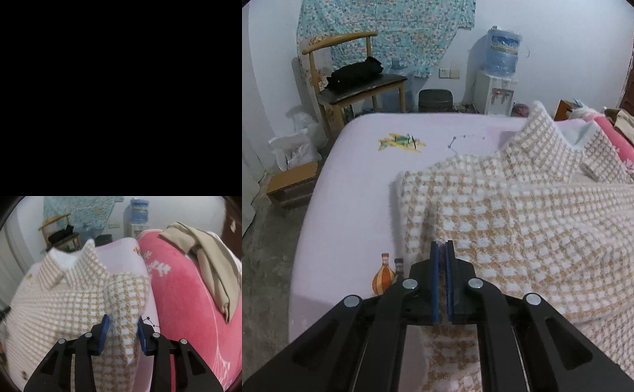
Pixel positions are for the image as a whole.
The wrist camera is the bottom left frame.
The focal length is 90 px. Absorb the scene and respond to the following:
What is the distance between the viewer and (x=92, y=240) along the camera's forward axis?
183 mm

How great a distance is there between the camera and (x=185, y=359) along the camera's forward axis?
0.139 feet

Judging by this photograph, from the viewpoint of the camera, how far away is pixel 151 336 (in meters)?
0.076

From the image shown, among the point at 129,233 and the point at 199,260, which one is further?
the point at 129,233

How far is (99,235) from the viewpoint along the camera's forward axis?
1109 mm

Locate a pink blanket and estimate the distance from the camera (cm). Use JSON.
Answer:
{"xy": [181, 294], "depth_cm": 13.5}

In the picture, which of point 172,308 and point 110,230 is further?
point 110,230

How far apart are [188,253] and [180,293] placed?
14.6 centimetres

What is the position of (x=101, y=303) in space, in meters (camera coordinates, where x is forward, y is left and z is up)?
(0.142, 0.033, -0.014)

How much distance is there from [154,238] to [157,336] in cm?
27.8

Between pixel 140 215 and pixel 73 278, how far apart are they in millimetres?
1225

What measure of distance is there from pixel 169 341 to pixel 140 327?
1.37 inches

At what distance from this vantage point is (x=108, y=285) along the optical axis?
0.473 feet

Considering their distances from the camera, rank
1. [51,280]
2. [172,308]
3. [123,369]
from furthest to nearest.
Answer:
[51,280], [172,308], [123,369]

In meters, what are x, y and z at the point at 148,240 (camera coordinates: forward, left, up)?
(0.249, -0.082, 0.171)

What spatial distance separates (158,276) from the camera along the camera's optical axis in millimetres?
176

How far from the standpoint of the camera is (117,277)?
5.67 inches

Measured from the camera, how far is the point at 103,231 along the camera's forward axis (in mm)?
1164
